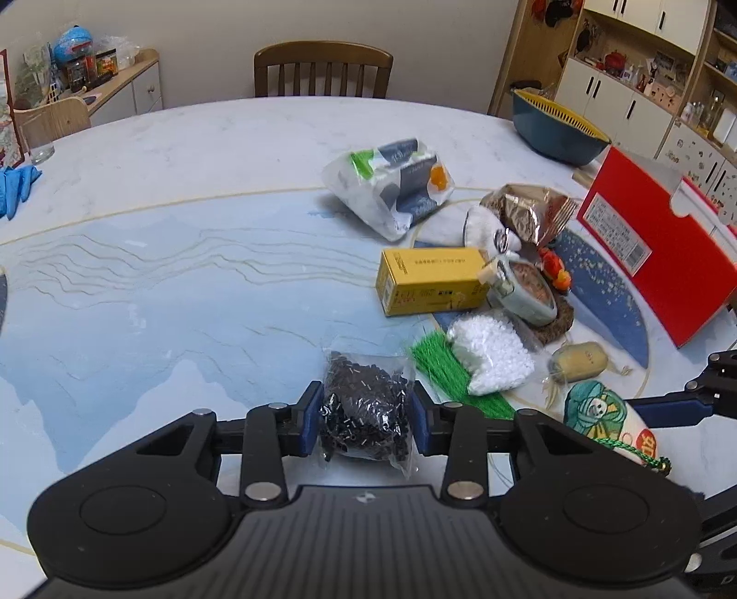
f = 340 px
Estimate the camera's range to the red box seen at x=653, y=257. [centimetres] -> Estimated at 26.8 centimetres.
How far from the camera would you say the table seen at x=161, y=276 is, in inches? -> 8.7 inches or so.
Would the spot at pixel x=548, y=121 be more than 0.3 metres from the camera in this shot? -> yes
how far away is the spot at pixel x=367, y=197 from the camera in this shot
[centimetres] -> I'd estimate 24.9 centimetres.
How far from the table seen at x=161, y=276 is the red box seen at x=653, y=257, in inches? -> My estimate is 18.1 inches.
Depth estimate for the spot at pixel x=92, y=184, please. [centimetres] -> It's roughly 29.2 centimetres from the lens.
